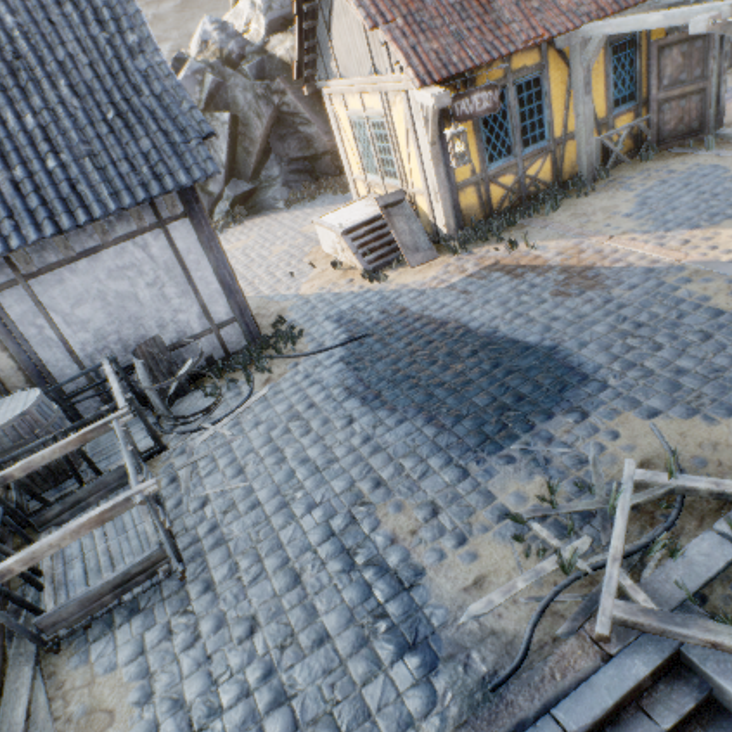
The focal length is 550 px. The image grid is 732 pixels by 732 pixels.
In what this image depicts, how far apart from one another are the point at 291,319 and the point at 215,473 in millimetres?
3901

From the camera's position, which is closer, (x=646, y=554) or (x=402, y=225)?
(x=646, y=554)

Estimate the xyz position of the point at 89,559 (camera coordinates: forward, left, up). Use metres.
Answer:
(6.17, 3.03, -2.14)

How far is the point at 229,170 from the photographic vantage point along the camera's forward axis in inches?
673

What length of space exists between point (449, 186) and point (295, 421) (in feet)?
18.6

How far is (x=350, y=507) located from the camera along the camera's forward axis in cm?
585

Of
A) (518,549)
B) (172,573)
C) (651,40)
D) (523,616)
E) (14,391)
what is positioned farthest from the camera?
(651,40)

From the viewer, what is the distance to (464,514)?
5329 millimetres

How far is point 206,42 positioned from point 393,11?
10559 millimetres

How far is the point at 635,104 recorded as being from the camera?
461 inches

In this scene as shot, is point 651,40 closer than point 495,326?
No

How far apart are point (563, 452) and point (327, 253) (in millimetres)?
8245

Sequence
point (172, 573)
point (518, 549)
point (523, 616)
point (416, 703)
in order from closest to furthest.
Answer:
point (416, 703) → point (523, 616) → point (518, 549) → point (172, 573)

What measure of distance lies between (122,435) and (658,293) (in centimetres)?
714

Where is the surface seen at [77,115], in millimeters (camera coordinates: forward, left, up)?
(7320, 3678, 3196)

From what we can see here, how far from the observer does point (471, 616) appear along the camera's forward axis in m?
4.43

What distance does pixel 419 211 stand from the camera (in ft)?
37.3

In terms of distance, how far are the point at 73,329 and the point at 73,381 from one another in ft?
2.69

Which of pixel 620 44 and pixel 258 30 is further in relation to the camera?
pixel 258 30

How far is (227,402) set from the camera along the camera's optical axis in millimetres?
8385

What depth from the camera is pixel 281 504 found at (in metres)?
6.20

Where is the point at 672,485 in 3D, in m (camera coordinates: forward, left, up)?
(4.72, -2.69, -1.05)

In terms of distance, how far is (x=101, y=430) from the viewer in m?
6.64
